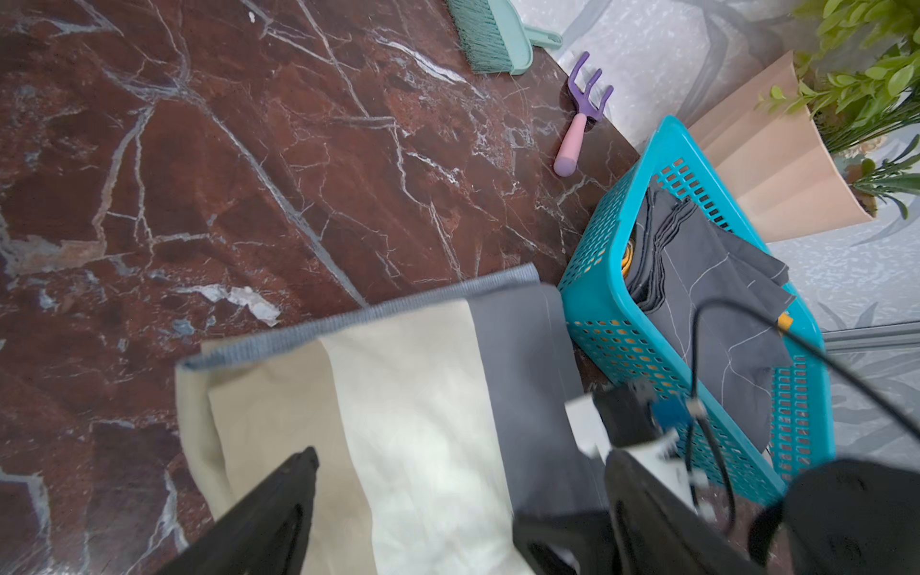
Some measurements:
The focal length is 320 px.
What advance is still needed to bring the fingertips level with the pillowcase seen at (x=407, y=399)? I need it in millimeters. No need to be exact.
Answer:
103 millimeters
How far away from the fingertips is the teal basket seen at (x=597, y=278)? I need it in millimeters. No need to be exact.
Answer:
200 millimeters
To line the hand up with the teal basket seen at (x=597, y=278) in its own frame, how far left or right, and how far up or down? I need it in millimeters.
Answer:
right: 109 millimeters, then down: 22 millimeters
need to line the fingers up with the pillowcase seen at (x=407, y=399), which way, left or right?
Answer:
left
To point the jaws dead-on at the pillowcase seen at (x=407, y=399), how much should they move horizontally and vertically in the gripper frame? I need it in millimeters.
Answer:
left: 35 millimeters, then down: 78 millimeters
